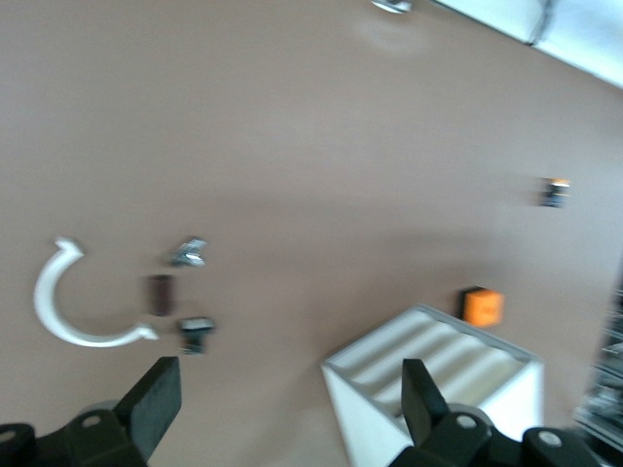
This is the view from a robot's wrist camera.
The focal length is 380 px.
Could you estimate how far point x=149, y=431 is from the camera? approx. 0.125 m
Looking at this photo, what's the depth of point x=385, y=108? approx. 0.742 m
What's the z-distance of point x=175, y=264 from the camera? approx. 0.600 m
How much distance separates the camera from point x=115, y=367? approx. 0.599 m
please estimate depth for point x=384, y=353 approx. 0.845 m
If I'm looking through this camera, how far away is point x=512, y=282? approx. 1.067 m
